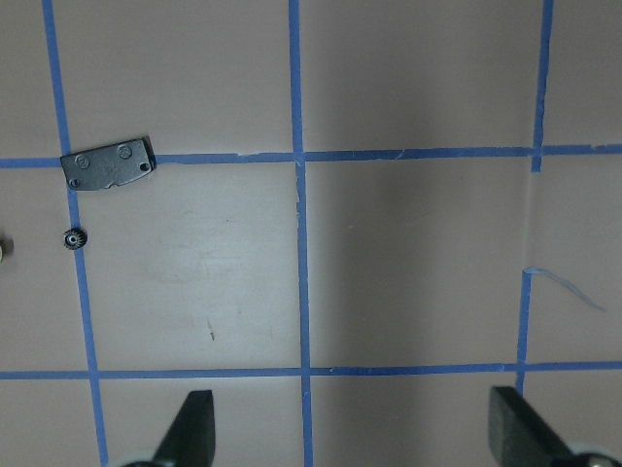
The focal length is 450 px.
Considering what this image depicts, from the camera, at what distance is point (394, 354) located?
504mm

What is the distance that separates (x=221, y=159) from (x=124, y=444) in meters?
0.353

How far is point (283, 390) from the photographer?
51.3 cm

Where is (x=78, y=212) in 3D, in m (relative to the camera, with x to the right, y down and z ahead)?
(-0.249, -0.024, 0.477)

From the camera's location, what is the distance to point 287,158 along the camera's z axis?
464 millimetres

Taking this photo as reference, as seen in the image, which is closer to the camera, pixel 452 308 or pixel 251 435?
pixel 452 308

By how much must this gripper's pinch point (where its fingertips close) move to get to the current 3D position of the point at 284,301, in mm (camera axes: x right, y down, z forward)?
(-44, 14, 333)

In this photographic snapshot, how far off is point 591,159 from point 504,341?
0.694 ft

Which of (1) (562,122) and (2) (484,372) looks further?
(2) (484,372)

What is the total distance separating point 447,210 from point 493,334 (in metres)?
0.149

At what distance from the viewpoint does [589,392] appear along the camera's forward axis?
1.673ft

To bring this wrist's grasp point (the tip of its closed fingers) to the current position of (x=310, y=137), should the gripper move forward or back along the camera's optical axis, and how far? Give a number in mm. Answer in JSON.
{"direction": "forward", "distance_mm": 299}

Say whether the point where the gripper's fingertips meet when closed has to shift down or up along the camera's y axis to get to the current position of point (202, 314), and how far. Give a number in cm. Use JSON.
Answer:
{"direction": "down", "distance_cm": 3.0}

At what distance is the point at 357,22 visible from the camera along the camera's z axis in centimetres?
43.8

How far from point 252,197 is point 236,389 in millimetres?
221

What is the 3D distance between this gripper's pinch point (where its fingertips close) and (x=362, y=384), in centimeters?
37.0

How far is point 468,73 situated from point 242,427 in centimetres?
45.6

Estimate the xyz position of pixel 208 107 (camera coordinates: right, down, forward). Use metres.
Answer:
(-0.106, -0.129, 0.455)

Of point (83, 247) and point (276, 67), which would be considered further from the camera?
point (83, 247)

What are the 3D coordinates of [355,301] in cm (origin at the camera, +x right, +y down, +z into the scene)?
(4.5, 7.2, 49.2)

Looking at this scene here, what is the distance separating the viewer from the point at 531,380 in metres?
0.508

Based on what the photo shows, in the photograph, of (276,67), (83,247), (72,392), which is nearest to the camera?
(276,67)

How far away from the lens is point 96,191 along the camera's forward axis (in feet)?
1.549

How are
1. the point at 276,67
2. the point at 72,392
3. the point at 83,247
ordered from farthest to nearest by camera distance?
the point at 72,392 → the point at 83,247 → the point at 276,67

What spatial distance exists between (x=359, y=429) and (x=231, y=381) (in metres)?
0.157

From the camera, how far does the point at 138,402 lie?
518 mm

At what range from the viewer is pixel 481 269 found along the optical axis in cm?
48.3
